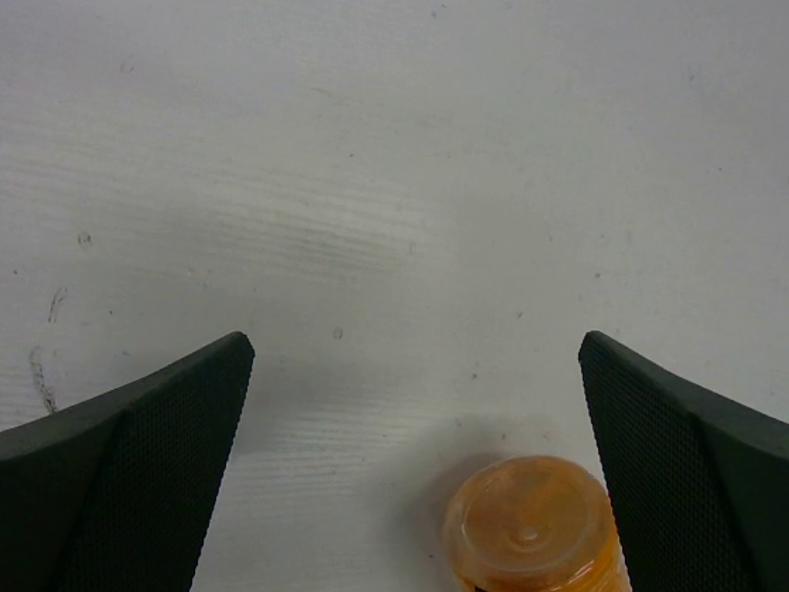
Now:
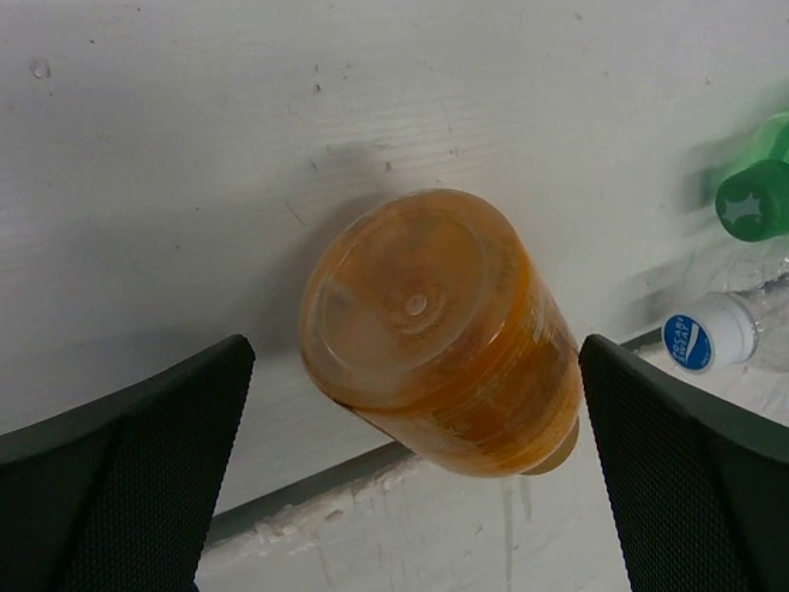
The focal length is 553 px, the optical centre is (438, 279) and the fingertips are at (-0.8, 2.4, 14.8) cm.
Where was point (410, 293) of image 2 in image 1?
[528, 524]
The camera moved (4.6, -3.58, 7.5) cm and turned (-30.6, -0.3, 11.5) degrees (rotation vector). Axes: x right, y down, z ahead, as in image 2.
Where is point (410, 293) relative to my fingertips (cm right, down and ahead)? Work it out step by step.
In image 1: (528, 524)
Lens distortion: small
With the camera's turn undone = (528, 524) rotated by (30.6, 0.3, -11.5) degrees = (539, 195)
Shift in x = 539 − 410 = 129 px
Pixels from centre = 539 − 438 = 101 px
Depth = (focal length × move right − pixels from centre × move ahead) ÷ shift = (553 × 4.6 − 101 × 7.5) ÷ 129 = (2543.8 − 757.5) ÷ 129 = 1786.3 ÷ 129 = 13.8 cm
Right of the camera = (x − centre x) × depth ÷ focal length = (410 − 438) × 13.8 ÷ 553 = -0.7 cm
Down from the camera = (y − centre y) × depth ÷ focal length = (293 − 279) × 13.8 ÷ 553 = 0.3 cm
Offset = (right, down, depth) − fingertips = (-0.7, 0.3, 13.8) − (-0.8, 2.4, 14.8) = (0.1, -2.1, -1.0) cm
Between the fingers? no
